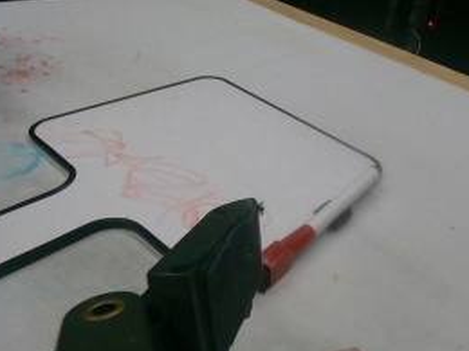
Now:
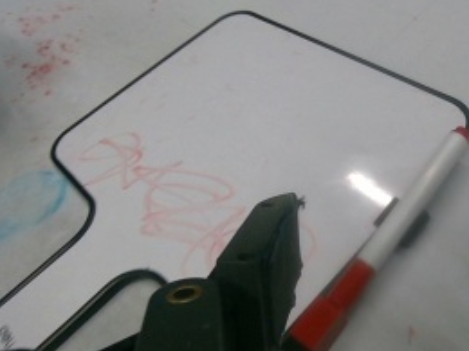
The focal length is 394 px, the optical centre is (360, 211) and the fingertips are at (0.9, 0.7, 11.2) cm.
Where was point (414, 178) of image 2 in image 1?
[342, 190]
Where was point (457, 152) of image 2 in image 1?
[372, 179]
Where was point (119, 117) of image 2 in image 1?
[103, 119]
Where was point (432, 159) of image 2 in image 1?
[354, 181]
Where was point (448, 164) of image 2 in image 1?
[366, 185]
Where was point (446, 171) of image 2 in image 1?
[364, 189]
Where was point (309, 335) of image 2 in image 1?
[270, 260]
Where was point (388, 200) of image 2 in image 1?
[324, 201]
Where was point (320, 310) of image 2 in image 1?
[279, 246]
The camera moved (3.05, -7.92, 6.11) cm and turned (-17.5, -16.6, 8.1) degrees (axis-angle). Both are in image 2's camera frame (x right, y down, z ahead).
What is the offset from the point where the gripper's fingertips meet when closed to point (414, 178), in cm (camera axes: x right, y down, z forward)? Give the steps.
Match in image 1: (342, 190)
Lens distortion: small
With the camera's turn undone = (342, 190) rotated by (17.5, 16.6, -8.1) degrees = (449, 55)
Parallax in y = 55 − 178 = -123 px
Pixels from centre = 55 − 211 = -156 px
Depth = (focal length × move down − pixels from centre × move ahead) ÷ parallax = (394 × (-7.92) − (-156) × 6.11) ÷ (-123) = (-3120.48 − (-953.16)) ÷ (-123) = -2167.32 ÷ (-123) = 17.6 cm
Right of the camera = (x − centre x) × depth ÷ focal length = (414 − 360) × 17.6 ÷ 394 = 2.4 cm
Down from the camera = (y − centre y) × depth ÷ focal length = (178 − 211) × 17.6 ÷ 394 = -1.5 cm
Offset = (right, down, depth) − fingertips = (2.4, -1.5, 17.6) − (0.9, 0.7, 11.2) = (1.5, -2.2, 6.4) cm
Between the fingers? no
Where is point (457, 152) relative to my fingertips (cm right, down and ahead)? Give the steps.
Match in image 1: (372, 179)
Lens distortion: small
With the camera's turn undone = (372, 179) rotated by (17.5, 16.6, -8.1) degrees = (482, 34)
Parallax in y = 34 − 152 = -118 px
Pixels from centre = 34 − 211 = -177 px
Depth = (focal length × move down − pixels from centre × move ahead) ÷ parallax = (394 × (-7.92) − (-177) × 6.11) ÷ (-118) = (-3120.48 − (-1081.47)) ÷ (-118) = -2039.01 ÷ (-118) = 17.3 cm
Right of the camera = (x − centre x) × depth ÷ focal length = (457 − 360) × 17.3 ÷ 394 = 4.3 cm
Down from the camera = (y − centre y) × depth ÷ focal length = (152 − 211) × 17.3 ÷ 394 = -2.6 cm
Offset = (right, down, depth) − fingertips = (4.3, -2.6, 17.3) − (0.9, 0.7, 11.2) = (3.4, -3.3, 6.1) cm
Between the fingers? no
